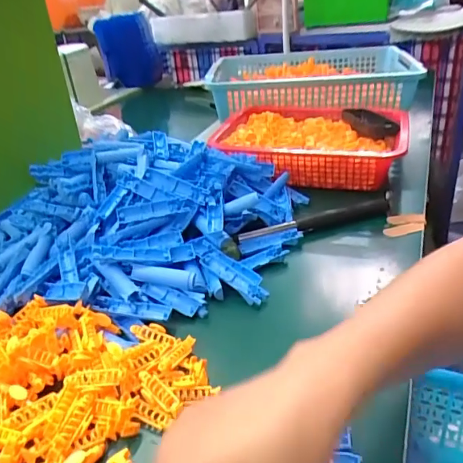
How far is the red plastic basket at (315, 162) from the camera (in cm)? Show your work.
Endpoints: (207, 143), (407, 148)
Real size: about 31.0 cm
Size in the image = sqrt((407 - 207)^2 + (148 - 143)^2) = 200 px
Focal length: about 450 px
Distance from the camera = focal length * real size / size in the image = 450 * 31.0 / 200 = 69.8 cm
